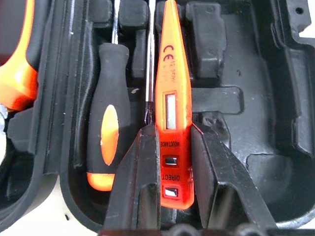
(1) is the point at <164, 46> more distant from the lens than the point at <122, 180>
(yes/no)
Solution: yes
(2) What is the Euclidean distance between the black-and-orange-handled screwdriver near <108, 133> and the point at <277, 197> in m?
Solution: 0.102 m
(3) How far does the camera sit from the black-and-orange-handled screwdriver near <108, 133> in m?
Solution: 0.103 m
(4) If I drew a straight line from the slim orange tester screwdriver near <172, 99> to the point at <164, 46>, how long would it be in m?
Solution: 0.029 m
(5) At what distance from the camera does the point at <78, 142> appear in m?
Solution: 0.104 m
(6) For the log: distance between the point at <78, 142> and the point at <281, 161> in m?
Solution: 0.120 m
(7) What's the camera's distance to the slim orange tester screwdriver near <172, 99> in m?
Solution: 0.095 m
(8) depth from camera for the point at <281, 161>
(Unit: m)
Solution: 0.119 m
